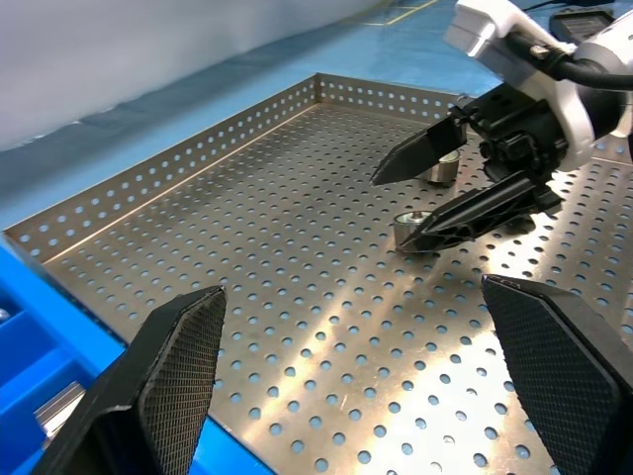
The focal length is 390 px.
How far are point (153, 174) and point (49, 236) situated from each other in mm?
112

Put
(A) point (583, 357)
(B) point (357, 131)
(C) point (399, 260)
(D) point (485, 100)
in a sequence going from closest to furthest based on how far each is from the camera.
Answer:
(A) point (583, 357)
(D) point (485, 100)
(C) point (399, 260)
(B) point (357, 131)

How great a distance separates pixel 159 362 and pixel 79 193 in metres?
0.36

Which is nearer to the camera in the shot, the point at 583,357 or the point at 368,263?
the point at 583,357

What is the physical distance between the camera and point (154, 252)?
34.4 centimetres

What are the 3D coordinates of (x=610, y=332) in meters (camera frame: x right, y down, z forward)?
(0.052, 0.016, 0.068)

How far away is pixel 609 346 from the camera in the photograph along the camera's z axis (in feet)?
0.21

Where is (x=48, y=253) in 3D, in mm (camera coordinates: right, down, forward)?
(-243, 12, 351)

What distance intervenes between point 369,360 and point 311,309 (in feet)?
0.19

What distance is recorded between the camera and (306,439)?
220 millimetres

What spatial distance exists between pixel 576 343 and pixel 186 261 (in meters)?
0.31

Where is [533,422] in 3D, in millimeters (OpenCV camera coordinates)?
(47, 40, 84)

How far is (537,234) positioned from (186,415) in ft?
1.05

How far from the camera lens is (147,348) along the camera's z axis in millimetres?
70

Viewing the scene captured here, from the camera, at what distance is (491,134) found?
0.23m

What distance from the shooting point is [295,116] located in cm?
53.9

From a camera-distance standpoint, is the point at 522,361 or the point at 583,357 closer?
the point at 583,357

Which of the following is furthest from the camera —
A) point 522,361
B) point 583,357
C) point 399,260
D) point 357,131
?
point 357,131

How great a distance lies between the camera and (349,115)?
1.714 ft

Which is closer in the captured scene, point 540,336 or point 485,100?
point 540,336

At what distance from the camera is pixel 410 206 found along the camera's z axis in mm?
365

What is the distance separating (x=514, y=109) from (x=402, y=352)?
0.540 ft

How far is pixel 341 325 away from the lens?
273mm
